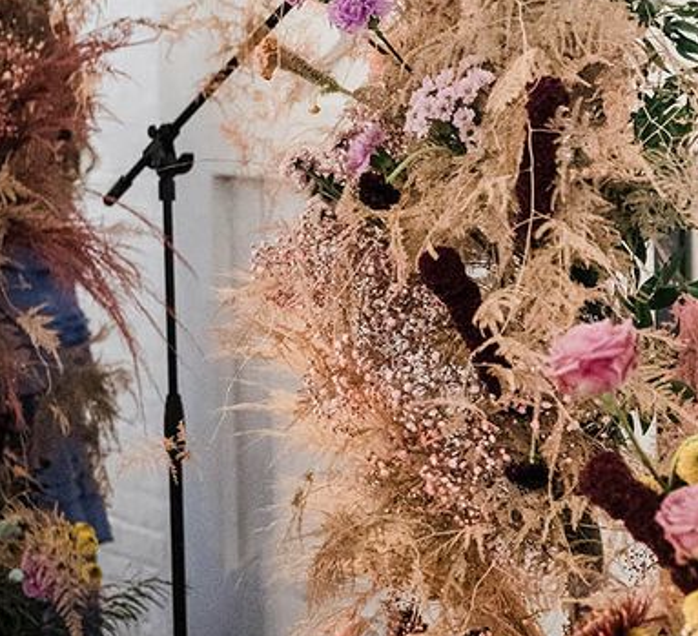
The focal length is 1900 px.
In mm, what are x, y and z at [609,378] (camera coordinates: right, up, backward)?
(200, -46, -1454)

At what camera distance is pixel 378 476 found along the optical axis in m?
1.85

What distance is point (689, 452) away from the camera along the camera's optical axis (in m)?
1.42

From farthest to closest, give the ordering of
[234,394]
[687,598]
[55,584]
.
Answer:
[234,394] > [55,584] > [687,598]

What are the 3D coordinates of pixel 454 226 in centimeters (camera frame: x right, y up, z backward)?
(10, 8, -176)

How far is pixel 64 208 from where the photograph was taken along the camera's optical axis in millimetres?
2586

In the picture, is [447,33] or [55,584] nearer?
[447,33]

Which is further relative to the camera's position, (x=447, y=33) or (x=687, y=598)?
(x=447, y=33)

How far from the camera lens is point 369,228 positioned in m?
1.85

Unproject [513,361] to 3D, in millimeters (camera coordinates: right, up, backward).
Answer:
(150, -40, -1732)

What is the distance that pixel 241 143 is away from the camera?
2.09 meters

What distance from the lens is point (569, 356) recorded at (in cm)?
145

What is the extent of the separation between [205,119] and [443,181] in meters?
1.91

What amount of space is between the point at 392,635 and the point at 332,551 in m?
0.11

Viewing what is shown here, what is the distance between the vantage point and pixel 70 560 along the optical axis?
2626 mm

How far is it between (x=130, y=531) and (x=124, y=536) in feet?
0.07

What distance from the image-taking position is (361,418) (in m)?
1.85

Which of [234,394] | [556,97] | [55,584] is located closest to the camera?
[556,97]

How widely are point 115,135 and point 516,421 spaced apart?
2.25 meters

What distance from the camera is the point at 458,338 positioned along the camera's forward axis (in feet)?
5.97

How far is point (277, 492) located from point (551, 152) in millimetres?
1807

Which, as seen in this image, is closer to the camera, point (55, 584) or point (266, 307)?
point (266, 307)

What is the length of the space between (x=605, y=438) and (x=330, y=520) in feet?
0.94
